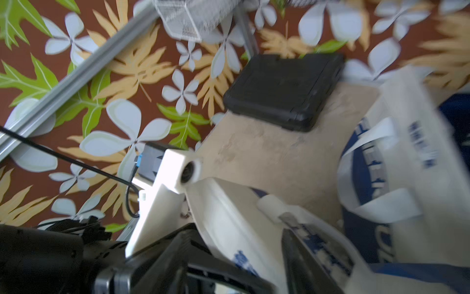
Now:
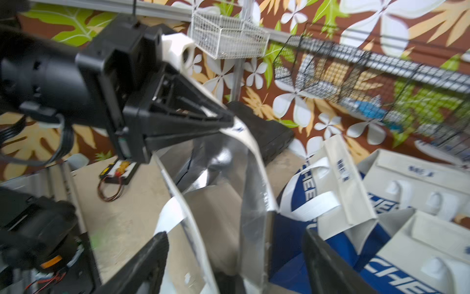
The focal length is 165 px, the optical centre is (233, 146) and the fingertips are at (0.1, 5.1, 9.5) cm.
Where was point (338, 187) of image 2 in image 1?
[416, 176]
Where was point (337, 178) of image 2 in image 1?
[413, 160]
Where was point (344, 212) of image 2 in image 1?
[428, 227]
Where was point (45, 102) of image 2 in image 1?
out of view
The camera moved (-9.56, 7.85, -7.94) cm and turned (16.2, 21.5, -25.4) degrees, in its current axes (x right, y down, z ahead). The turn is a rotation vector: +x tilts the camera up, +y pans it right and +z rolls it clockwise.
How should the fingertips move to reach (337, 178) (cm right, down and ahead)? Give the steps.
Same point in image 1: (413, 160)
Lens distortion: small
Corrected for the turn = (413, 160) rotated by (-16.2, -21.5, 25.4) degrees = (299, 253)
Shift in y = 253 − 178 = 75 px
Pixels from centre = 253 − 146 = 107 px
Depth = (focal length × move down − pixels from centre × move ahead) ÷ shift = (165 × 7.85 − 107 × (-7.94)) ÷ 75 = (1295.25 − (-849.58)) ÷ 75 = 2144.83 ÷ 75 = 28.6 cm
Right of the camera ≈ 18.0 cm
Down from the camera ≈ 5.2 cm
From the fingertips = (right, down, depth) − fingertips = (18.0, 5.2, 28.6) − (0.1, 5.1, 9.5) = (17.9, 0.1, 19.1) cm
Would closing now pinch that exact spot? no
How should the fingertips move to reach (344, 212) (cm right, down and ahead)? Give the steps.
Same point in image 1: (428, 227)
Lens distortion: small
Corrected for the turn = (428, 227) rotated by (-16.2, -21.5, 25.4) degrees = (295, 325)
Shift in y = 325 − 212 = 113 px
Pixels from centre = 325 − 146 = 179 px
Depth = (focal length × move down − pixels from centre × move ahead) ÷ shift = (165 × 7.85 − 179 × (-7.94)) ÷ 113 = (1295.25 − (-1421.26)) ÷ 113 = 2716.51 ÷ 113 = 24.0 cm
Right of the camera ≈ 16.1 cm
Down from the camera ≈ 9.0 cm
From the fingertips = (right, down, depth) − fingertips = (16.1, 9.0, 24.0) − (0.1, 5.1, 9.5) = (16.0, 3.9, 14.5) cm
Would closing now pinch that exact spot? no
